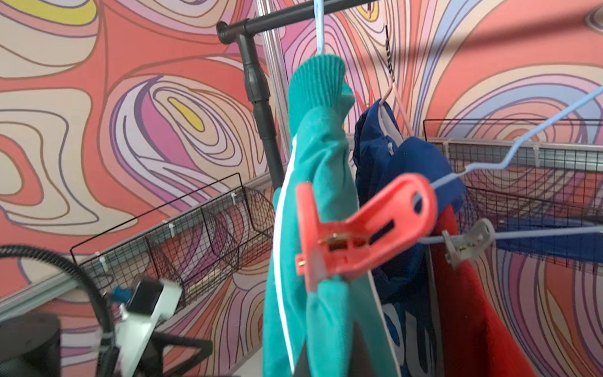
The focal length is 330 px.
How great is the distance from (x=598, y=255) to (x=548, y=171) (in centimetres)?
18.3

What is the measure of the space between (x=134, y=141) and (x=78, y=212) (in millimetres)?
154

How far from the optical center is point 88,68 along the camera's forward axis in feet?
2.089

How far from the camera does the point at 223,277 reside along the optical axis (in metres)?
0.868

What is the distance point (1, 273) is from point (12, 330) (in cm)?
37.5

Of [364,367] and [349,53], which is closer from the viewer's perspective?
[364,367]

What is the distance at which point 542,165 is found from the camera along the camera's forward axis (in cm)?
49.6

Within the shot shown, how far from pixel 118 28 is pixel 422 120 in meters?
0.628

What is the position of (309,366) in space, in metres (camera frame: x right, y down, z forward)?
(0.003, 0.037, 0.079)

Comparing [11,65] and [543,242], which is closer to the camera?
[543,242]

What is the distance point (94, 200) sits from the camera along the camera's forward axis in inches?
26.74

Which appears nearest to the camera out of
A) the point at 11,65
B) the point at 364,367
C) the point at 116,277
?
the point at 364,367

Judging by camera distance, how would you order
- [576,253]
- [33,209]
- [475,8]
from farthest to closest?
[33,209] > [475,8] > [576,253]

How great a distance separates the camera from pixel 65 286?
652 millimetres

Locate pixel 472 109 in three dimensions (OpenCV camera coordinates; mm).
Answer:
(324, -140, 576)

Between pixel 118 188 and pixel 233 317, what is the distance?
43.2cm

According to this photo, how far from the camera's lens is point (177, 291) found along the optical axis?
0.386 m

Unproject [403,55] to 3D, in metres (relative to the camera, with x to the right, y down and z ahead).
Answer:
(0.212, -0.260, 0.640)

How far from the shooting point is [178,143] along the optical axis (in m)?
0.763

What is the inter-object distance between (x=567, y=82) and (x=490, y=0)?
0.174 m

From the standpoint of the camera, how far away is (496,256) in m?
0.647

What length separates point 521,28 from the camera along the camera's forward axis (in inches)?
18.56
